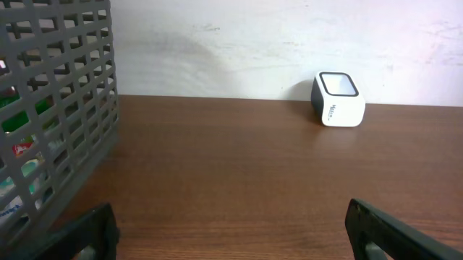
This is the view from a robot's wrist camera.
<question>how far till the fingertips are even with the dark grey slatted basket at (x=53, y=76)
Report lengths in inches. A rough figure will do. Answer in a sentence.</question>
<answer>The dark grey slatted basket at (x=53, y=76) is 6 inches ahead.</answer>
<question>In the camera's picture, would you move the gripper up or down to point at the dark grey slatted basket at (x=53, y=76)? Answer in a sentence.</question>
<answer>Go up to aim at the dark grey slatted basket at (x=53, y=76).</answer>
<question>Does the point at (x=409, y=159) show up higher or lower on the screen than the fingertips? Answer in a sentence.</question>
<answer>In the image, the point at (x=409, y=159) appears higher than the fingertips.</answer>
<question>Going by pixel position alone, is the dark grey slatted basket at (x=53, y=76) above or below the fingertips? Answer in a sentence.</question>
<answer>In the frame, the dark grey slatted basket at (x=53, y=76) is above the fingertips.</answer>
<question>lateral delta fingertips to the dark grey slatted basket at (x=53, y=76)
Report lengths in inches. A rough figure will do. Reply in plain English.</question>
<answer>For the dark grey slatted basket at (x=53, y=76): 7 inches to the left.</answer>
